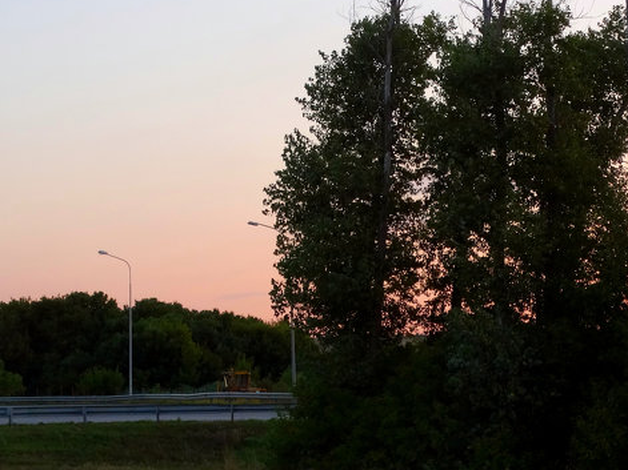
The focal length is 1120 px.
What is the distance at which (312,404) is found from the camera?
3960cm

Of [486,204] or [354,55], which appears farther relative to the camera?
[354,55]

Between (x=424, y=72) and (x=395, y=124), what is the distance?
2.34 metres

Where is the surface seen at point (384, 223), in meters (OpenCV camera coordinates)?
(2.51, -0.44, 39.55)

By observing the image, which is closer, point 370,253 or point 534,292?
point 534,292

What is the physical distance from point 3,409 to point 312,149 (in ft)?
79.3

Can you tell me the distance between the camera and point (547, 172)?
109 ft

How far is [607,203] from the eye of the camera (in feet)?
109

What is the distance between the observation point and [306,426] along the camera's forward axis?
1546 inches

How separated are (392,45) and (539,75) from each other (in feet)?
28.7

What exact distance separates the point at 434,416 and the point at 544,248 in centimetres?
643

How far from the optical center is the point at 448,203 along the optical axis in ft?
110

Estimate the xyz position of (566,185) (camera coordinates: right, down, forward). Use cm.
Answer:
(750, -147, 3309)

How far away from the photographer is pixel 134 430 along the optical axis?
50463 millimetres

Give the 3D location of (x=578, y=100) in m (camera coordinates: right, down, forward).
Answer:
(8.61, -4.38, 36.00)

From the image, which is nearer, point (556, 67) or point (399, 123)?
point (556, 67)

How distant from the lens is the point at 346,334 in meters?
39.3

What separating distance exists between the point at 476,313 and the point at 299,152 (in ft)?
35.6

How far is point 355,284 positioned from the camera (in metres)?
38.4

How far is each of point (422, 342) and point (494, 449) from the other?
24.8 feet

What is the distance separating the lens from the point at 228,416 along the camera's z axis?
56.1 m
